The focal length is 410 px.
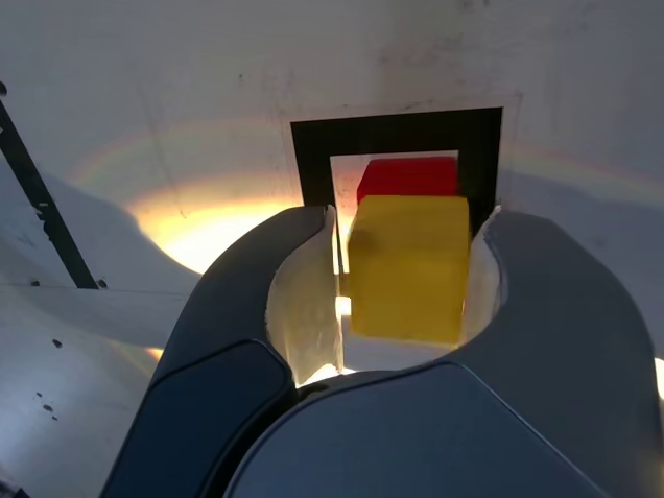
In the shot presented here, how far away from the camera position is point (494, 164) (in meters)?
0.189

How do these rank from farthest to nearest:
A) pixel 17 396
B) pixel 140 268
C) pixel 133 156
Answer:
pixel 17 396 → pixel 140 268 → pixel 133 156

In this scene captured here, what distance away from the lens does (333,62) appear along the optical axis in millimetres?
181

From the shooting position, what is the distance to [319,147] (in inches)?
8.00

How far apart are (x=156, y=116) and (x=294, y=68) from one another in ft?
0.270

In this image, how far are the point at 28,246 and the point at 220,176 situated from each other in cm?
17.6

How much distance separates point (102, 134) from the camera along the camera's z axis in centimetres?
22.7

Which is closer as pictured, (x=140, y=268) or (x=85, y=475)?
(x=140, y=268)

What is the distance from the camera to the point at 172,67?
0.198m

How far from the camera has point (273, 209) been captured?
228mm

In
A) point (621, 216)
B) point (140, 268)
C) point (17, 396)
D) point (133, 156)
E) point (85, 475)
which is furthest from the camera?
point (85, 475)

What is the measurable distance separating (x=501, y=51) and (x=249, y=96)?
11.4cm

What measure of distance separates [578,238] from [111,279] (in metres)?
0.294

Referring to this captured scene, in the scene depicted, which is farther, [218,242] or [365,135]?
[218,242]

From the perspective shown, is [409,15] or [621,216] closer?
[409,15]

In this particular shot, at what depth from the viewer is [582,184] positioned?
0.185 m

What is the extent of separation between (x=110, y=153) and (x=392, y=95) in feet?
0.537

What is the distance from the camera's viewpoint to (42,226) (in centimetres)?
27.6

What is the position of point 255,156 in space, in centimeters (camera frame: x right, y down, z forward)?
(-4.0, -4.9, 21.3)

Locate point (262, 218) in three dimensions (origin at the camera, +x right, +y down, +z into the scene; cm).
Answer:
(-4.0, -1.7, 23.3)

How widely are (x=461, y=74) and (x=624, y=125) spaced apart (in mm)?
71

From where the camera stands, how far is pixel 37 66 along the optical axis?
0.214 meters

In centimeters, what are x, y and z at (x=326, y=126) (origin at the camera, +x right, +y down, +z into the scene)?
(-0.3, -5.9, 19.7)
